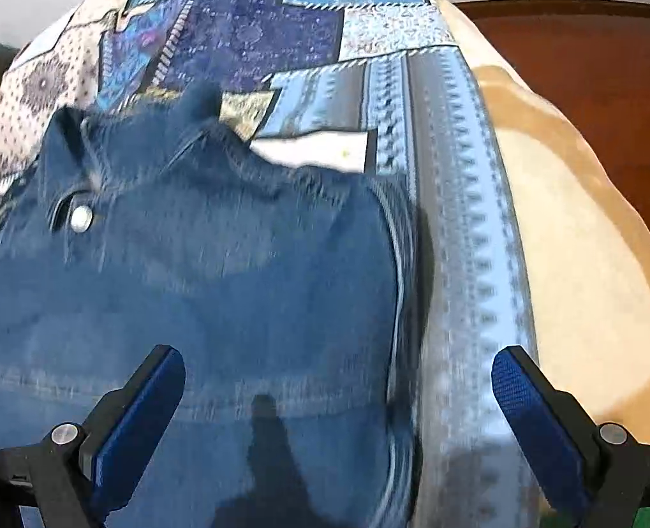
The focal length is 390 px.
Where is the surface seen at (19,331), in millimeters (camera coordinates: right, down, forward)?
(-233, 55, 230)

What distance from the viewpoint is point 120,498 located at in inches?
2.53

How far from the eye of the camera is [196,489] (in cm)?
15.6

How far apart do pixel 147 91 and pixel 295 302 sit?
327 millimetres

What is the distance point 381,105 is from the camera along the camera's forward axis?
0.907 ft

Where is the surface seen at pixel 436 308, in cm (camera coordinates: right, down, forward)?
(5.2, 2.1, 18.0)

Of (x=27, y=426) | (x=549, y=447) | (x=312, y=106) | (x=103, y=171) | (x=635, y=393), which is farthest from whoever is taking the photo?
(x=312, y=106)

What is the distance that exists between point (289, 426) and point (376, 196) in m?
0.103

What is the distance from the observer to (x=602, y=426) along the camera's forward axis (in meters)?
0.065

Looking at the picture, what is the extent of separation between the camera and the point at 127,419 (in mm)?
74

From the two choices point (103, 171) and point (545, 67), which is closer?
point (103, 171)

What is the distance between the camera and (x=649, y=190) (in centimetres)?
71.9

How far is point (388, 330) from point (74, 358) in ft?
0.642

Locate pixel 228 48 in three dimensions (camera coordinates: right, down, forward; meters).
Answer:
(-0.111, -0.243, 0.390)

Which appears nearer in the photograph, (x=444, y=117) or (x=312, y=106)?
(x=444, y=117)

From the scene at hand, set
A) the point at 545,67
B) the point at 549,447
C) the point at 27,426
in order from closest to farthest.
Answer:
the point at 549,447, the point at 27,426, the point at 545,67

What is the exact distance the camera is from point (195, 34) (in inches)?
15.33

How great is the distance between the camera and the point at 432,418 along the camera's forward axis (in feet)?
0.510

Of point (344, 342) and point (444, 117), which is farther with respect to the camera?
point (444, 117)

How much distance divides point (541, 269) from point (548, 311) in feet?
0.075

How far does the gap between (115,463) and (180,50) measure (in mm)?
444

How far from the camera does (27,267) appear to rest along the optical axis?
25.9 centimetres

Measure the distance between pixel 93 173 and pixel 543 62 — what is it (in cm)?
131.6
